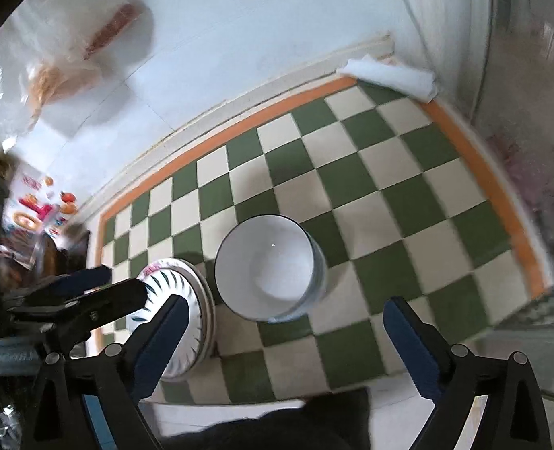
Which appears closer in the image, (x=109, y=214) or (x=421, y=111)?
(x=421, y=111)

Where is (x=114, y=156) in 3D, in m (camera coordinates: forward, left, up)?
(0.542, 0.433, 0.182)

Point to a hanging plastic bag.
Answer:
(77, 47)

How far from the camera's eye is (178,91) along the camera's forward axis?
44.0cm

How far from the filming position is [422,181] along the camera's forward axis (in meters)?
0.301

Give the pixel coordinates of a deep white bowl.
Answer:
[267, 268]

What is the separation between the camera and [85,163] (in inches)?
20.54

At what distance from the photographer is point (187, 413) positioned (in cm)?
94.6

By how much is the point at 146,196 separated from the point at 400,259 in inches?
22.13

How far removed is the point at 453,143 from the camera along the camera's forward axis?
296 millimetres

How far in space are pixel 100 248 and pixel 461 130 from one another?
88.5cm

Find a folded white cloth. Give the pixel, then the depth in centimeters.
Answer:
[391, 73], 35.6 centimeters

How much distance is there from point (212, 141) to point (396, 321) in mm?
519

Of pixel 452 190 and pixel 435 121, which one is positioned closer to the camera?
pixel 452 190

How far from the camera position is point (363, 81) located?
410mm

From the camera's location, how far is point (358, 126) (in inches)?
14.80

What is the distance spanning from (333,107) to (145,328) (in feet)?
1.467

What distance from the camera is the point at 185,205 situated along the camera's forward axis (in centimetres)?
47.5

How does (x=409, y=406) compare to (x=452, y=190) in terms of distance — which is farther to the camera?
(x=409, y=406)

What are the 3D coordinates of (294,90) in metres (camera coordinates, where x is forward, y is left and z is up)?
(0.473, -0.035, 0.285)
